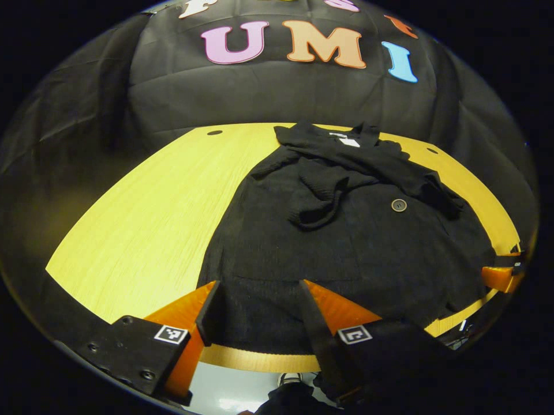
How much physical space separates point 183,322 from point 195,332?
1.1 centimetres

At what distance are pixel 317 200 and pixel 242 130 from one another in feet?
1.479

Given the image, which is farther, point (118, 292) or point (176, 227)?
point (176, 227)

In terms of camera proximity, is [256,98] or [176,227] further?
[256,98]

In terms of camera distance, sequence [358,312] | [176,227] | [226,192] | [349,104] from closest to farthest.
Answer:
[358,312], [176,227], [226,192], [349,104]

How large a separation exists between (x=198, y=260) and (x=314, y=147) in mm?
280

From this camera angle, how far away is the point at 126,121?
575 mm

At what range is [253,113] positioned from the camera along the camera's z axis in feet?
2.170

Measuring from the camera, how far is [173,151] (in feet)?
1.372

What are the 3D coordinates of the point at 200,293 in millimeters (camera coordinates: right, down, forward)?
(-53, 70, 109)

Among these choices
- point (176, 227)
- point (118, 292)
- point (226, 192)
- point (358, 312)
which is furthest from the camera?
point (226, 192)

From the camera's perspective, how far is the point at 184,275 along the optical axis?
0.479ft

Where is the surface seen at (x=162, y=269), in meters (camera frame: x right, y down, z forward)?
(-0.113, 0.071, 0.147)

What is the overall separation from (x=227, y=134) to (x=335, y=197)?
445 mm

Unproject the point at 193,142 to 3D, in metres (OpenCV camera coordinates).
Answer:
(-0.246, -0.222, 0.471)

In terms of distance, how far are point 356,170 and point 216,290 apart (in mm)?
275

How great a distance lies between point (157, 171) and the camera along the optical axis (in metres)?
0.328

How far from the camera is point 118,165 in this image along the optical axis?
0.566m

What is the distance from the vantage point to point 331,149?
0.298 meters

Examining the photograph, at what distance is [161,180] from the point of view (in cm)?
29.6

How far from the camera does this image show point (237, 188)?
252 millimetres

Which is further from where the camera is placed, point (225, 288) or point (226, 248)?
point (226, 248)
